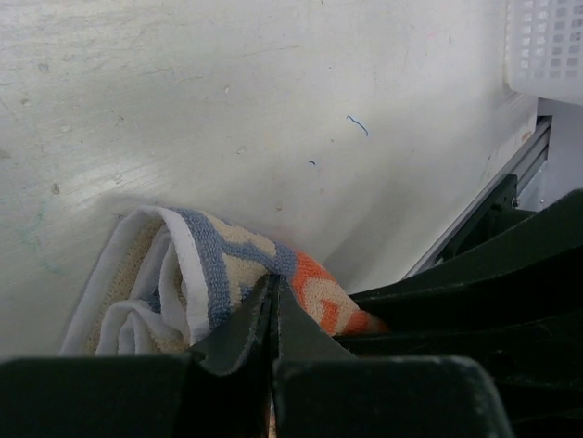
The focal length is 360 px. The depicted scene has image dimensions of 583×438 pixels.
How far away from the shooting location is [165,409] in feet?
0.101

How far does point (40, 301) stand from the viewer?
4.33 inches

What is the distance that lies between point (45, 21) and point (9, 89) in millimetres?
21

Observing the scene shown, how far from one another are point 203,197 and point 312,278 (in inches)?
2.25

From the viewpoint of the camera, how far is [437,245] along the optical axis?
1.067ft

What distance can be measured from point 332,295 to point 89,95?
0.116 meters

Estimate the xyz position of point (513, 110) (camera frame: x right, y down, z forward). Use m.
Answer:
(0.266, -0.130, 0.426)

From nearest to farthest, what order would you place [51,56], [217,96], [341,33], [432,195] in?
[51,56] < [217,96] < [341,33] < [432,195]

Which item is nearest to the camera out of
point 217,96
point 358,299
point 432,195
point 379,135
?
point 217,96

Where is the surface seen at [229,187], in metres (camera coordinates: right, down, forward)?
(-0.026, -0.013, 0.153)

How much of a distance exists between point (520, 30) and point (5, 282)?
0.438 metres

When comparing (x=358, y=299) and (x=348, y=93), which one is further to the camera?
(x=348, y=93)

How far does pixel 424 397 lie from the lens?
31 mm

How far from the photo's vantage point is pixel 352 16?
0.628ft

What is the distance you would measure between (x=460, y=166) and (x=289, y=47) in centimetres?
23.7

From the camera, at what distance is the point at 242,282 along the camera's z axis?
12.2 centimetres

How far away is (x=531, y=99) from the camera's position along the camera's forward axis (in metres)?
0.480

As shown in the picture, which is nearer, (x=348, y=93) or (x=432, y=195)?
(x=348, y=93)

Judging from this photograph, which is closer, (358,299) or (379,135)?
(358,299)

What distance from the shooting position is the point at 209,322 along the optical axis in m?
0.104

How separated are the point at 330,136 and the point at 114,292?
0.129 metres

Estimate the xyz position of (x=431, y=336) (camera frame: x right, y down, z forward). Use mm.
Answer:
(54, 45, 138)

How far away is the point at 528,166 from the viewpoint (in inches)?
20.44
